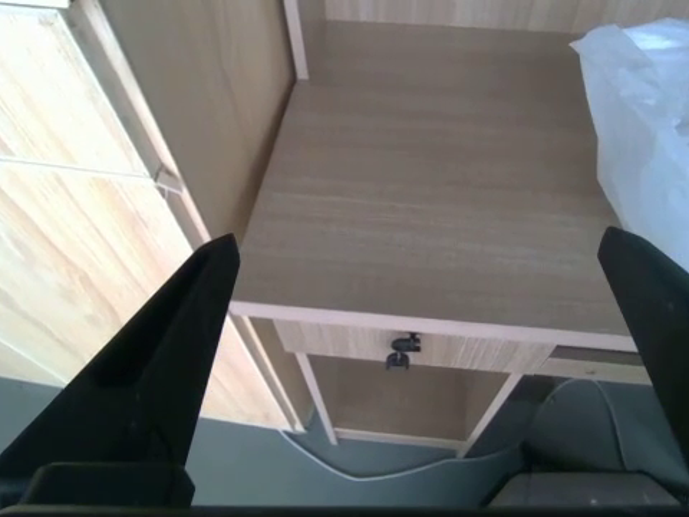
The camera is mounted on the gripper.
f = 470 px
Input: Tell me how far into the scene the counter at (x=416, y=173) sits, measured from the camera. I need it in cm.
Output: Somewhere near 51.9 centimeters.
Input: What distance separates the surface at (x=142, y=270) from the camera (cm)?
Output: Looks like 50.4 centimeters.
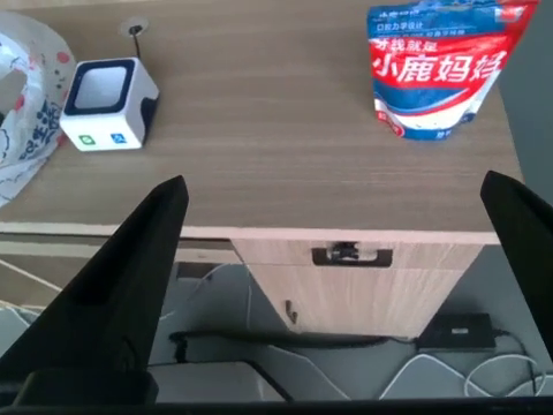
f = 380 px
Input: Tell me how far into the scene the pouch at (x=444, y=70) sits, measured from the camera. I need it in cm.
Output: Somewhere near 38.5 centimeters.
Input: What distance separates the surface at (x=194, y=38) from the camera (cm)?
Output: Looks like 64.9 centimeters.
